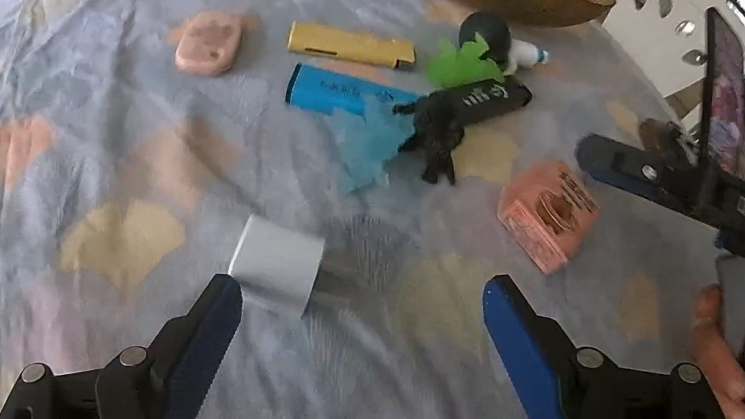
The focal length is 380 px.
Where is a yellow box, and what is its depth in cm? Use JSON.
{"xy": [350, 46], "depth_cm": 22.2}
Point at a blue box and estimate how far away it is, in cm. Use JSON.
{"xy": [335, 89], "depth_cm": 19.5}
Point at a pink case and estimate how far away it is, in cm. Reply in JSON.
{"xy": [208, 49], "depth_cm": 19.3}
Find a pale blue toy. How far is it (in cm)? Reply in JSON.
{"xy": [371, 149], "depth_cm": 17.5}
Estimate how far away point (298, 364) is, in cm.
12.9
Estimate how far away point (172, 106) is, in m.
0.18
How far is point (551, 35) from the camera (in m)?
0.34
